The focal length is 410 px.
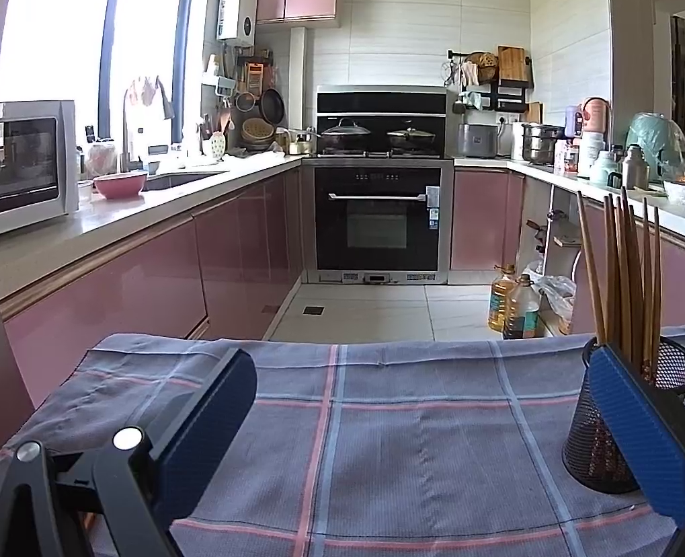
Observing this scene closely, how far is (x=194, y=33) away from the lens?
2008mm

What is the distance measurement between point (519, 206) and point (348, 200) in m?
1.01

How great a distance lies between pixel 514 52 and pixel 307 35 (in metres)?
1.51

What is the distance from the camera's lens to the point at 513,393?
1.165ft

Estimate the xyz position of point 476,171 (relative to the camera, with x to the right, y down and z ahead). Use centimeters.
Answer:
(77.7, -62.3, 227.6)

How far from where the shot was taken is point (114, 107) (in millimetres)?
1559

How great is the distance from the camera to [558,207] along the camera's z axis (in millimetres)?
1623

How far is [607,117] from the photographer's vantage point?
147.6cm

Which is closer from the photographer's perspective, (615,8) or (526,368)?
(526,368)

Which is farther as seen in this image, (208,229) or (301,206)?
(301,206)

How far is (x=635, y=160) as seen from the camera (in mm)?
1126

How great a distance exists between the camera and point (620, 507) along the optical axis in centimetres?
20.7

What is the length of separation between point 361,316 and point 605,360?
2.12 meters

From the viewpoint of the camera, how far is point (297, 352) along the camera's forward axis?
44.9 centimetres

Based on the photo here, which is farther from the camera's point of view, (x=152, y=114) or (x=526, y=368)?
(x=152, y=114)

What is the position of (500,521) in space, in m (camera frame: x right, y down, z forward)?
(0.094, 0.165, 0.225)

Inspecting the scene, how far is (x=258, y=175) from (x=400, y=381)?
140.0 cm

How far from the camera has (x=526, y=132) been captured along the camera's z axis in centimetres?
199.3

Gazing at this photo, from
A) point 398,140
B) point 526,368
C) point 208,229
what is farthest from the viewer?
point 398,140

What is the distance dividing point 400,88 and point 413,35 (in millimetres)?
442

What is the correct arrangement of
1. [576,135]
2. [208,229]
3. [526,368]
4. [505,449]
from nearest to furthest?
[505,449]
[526,368]
[208,229]
[576,135]

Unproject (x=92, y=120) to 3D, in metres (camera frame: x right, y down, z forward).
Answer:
(-1.081, -0.599, 1.409)

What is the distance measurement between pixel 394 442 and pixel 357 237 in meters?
2.24
